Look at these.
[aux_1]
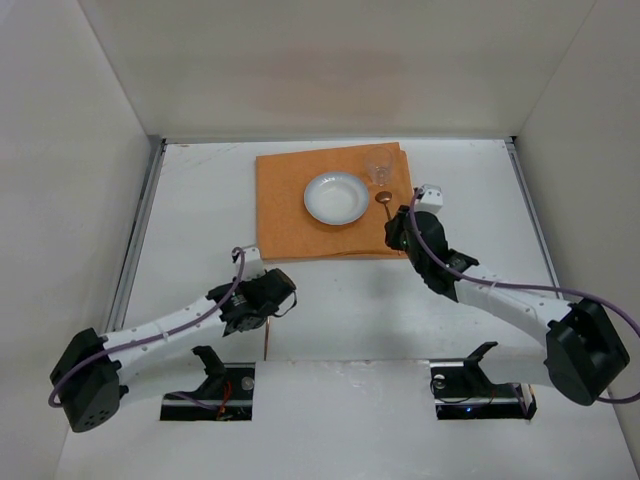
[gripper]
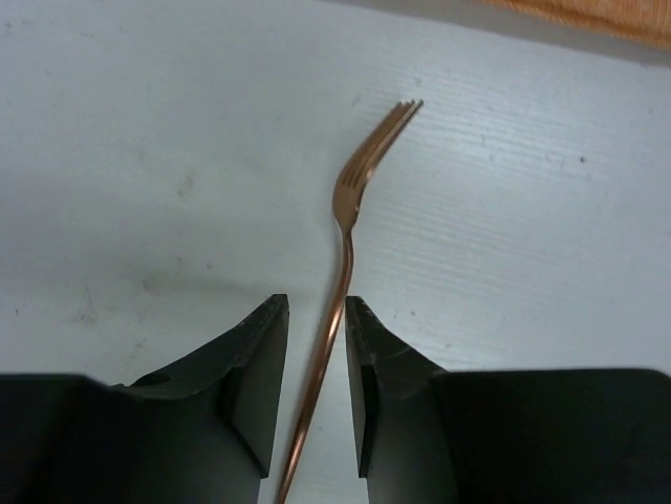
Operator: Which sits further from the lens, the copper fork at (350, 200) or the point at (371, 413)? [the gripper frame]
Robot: It's the copper fork at (350, 200).
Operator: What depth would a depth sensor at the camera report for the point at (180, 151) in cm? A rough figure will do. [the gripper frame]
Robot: 18 centimeters.
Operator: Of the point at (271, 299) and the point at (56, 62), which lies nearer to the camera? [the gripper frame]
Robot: That's the point at (271, 299).
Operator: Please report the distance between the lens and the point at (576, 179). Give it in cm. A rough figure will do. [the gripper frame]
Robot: The camera is 19 centimeters from the point at (576, 179).
